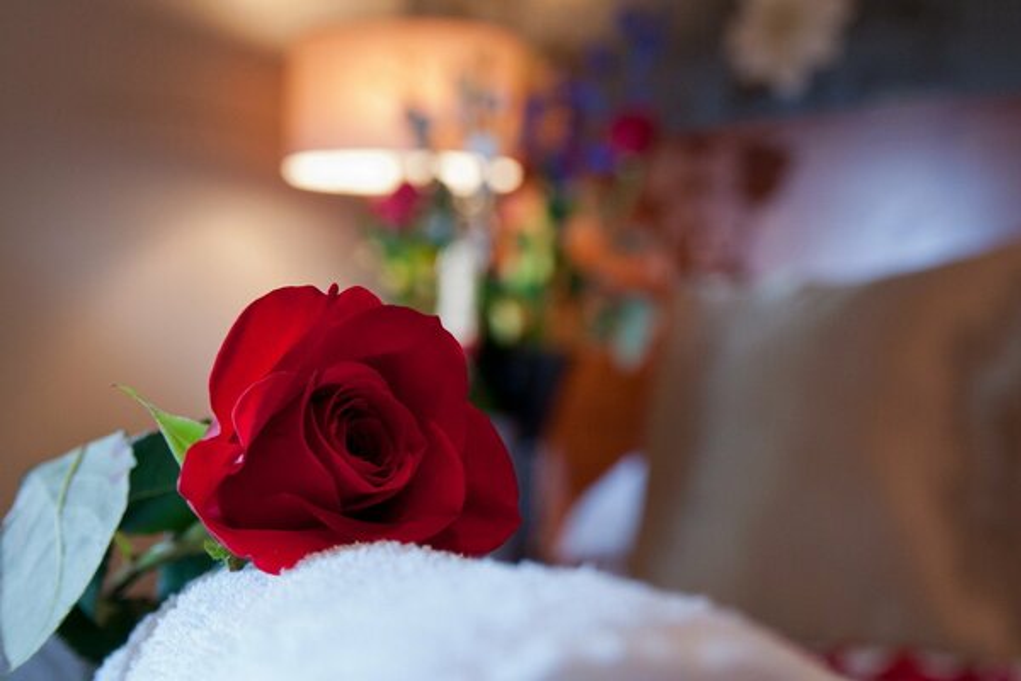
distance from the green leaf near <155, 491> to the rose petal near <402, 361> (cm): 9.5
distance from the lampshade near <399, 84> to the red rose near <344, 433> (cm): 164.1
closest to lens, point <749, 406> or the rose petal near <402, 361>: rose petal near <402, 361>
